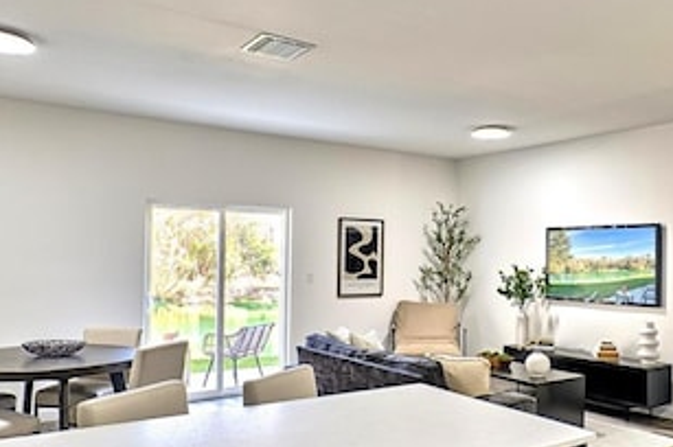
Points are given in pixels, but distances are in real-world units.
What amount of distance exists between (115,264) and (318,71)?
2840 millimetres

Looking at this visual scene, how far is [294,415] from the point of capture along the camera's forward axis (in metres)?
2.14

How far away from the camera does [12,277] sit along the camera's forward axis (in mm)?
5574

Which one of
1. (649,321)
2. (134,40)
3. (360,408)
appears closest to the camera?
(360,408)

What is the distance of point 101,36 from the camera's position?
155 inches

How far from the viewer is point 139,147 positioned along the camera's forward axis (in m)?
6.18

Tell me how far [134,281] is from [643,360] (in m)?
4.73

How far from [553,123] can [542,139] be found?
0.76 m

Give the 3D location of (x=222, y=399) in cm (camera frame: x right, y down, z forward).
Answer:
(-109, 175, 637)

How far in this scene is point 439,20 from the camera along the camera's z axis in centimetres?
336

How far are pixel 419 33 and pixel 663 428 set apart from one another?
13.1ft

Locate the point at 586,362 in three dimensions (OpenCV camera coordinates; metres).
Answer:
(2.33, 1.29, 5.56)

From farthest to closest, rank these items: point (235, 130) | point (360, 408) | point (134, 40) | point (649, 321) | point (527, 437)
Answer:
point (235, 130)
point (649, 321)
point (134, 40)
point (360, 408)
point (527, 437)

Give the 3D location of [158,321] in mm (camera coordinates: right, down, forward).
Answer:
(-1650, 940, 6255)

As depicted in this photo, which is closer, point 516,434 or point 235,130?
point 516,434

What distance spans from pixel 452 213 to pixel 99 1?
536 cm

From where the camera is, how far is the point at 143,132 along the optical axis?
244 inches

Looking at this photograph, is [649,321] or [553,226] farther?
[553,226]

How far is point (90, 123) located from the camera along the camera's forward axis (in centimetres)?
599

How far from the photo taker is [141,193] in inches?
243

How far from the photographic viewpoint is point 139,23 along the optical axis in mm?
3664

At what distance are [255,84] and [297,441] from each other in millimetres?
3400

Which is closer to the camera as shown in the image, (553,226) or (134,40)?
(134,40)
